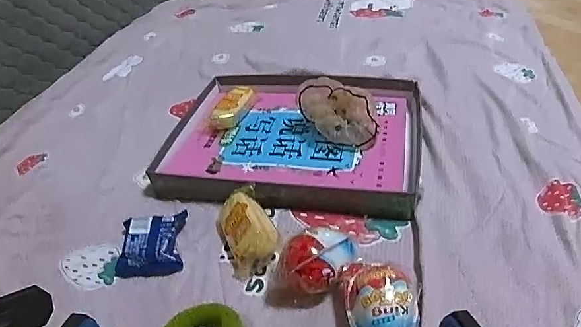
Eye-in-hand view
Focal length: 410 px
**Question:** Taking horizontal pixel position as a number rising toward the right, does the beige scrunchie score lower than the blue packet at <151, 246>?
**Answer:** No

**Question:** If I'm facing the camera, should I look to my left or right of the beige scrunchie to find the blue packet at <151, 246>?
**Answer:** Right

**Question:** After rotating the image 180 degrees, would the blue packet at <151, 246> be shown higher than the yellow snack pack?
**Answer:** Yes

